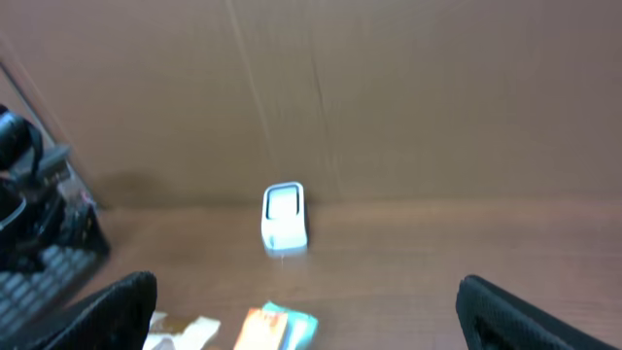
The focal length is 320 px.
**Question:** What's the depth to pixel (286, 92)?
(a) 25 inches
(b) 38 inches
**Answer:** (a) 25 inches

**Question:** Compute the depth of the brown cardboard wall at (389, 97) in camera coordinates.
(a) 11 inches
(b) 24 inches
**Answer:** (b) 24 inches

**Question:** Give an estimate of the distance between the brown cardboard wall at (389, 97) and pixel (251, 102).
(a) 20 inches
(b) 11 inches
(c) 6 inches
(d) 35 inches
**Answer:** (b) 11 inches

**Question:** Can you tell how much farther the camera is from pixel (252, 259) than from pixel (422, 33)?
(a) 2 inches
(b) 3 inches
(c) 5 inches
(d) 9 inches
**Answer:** (c) 5 inches

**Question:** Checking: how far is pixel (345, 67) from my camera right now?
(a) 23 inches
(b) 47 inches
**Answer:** (a) 23 inches

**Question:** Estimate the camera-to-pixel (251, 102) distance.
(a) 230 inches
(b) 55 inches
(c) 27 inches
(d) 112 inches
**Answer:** (c) 27 inches

